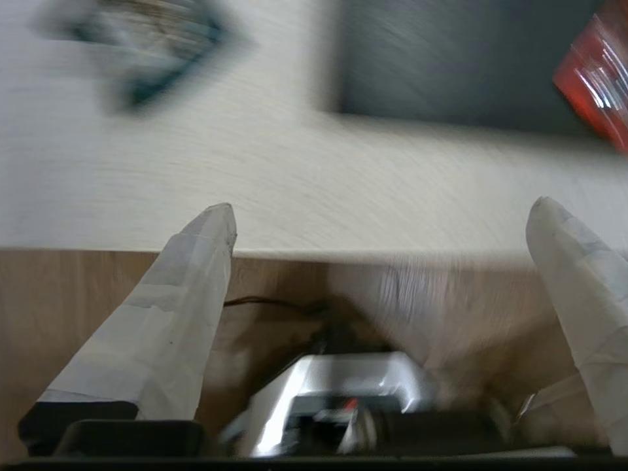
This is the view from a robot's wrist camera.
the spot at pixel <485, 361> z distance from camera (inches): 49.1
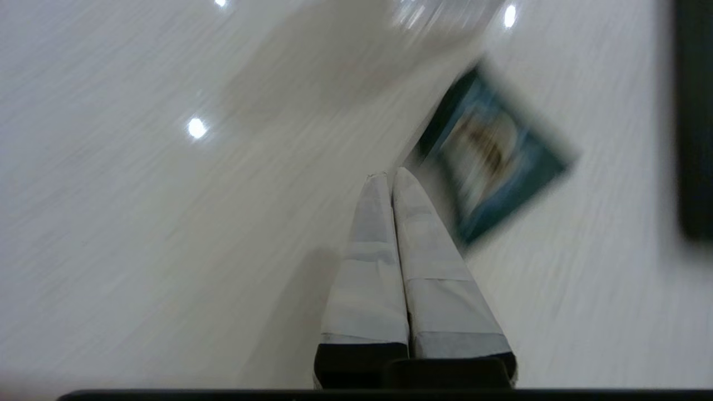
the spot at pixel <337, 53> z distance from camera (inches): 8.0
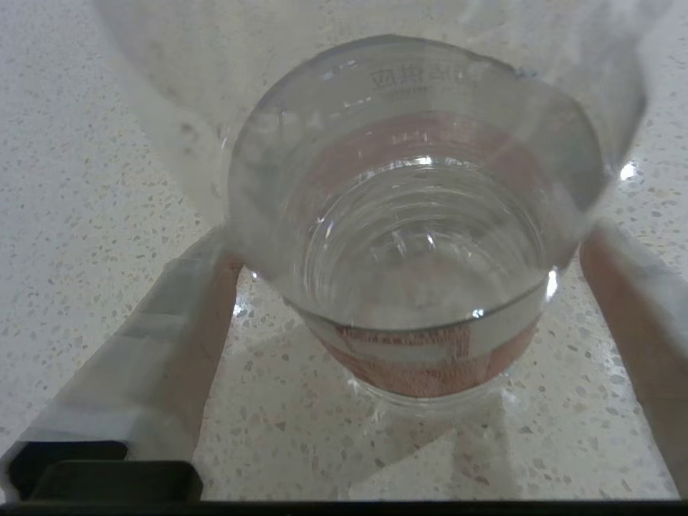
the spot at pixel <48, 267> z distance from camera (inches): 9.5
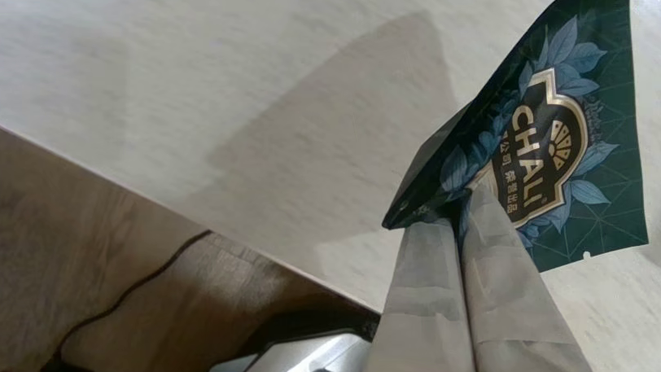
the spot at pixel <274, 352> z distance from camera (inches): 41.1
